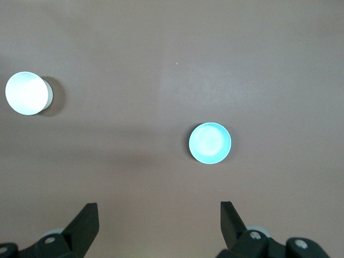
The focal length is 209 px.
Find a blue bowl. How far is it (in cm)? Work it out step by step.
Location: (210, 143)
Edge pixels: (188, 143), (231, 143)
Size in pixels = 231 - 188 = 43 px
True size ≈ 12.2 cm
Distance from the camera = focal length × true size / size in pixels = 209 × 12.2 / 43 = 59.3 cm
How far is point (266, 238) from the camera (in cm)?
10.2
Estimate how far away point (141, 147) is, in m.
0.636
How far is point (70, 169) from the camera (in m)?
0.647
